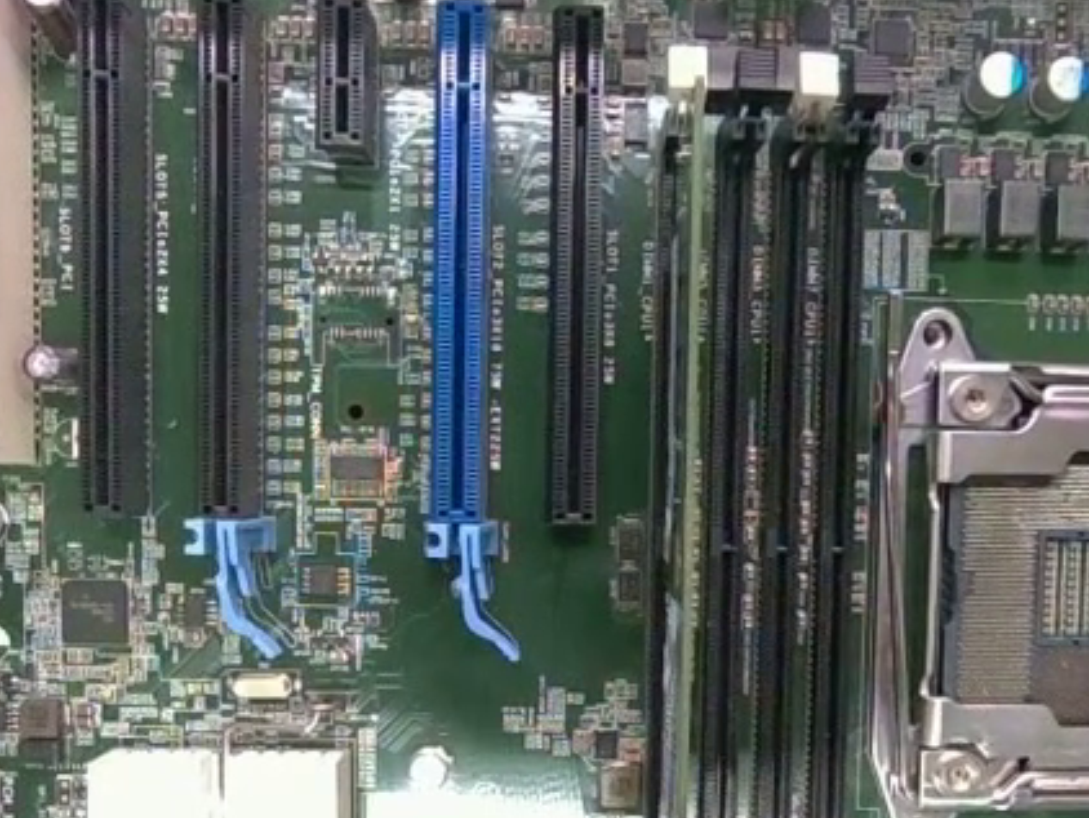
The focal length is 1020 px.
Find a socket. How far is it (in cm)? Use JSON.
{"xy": [1077, 576], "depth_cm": 19.1}
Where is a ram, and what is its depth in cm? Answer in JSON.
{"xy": [692, 445], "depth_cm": 18.7}
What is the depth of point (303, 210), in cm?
18.3
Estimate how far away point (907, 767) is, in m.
0.19
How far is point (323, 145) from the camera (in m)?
0.17
